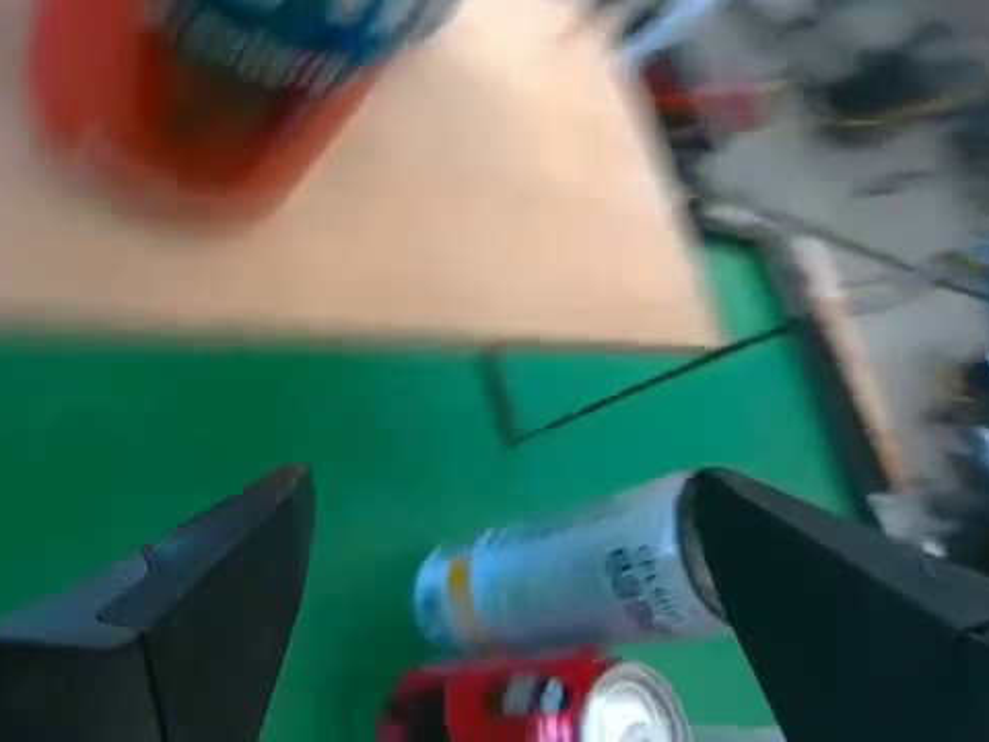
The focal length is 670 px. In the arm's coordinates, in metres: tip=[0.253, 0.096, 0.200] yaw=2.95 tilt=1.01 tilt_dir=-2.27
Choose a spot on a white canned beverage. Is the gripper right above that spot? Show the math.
White canned beverage: pixel (586, 578)
Where the gripper would land: (333, 558)
Offset right in the image ≈ 0.120 m
Offset up in the image ≈ 0.014 m, ignoring height (the point only appears below the landing spot because of the viewpoint)
Image right, in the arm's axes = (cos(yaw), sin(yaw)) = (cos(2.95), sin(2.95)) = (-0.982, 0.190)
Image up, in the arm's axes = (-sin(yaw), cos(yaw)) = (-0.190, -0.982)
Move = offset right × image right + offset up × image up = 0.120 × (-0.982, 0.190) + 0.014 × (-0.190, -0.982) = (-0.120, 0.009) m
Goal = tip + move = (0.253, 0.096) + (-0.120, 0.009) = (0.133, 0.105) m
Distance to move = √((-0.120)² + 0.009²) = 0.120 m
Lined up (within 0.02 m)? 0.120 ≥ 0.02, so no
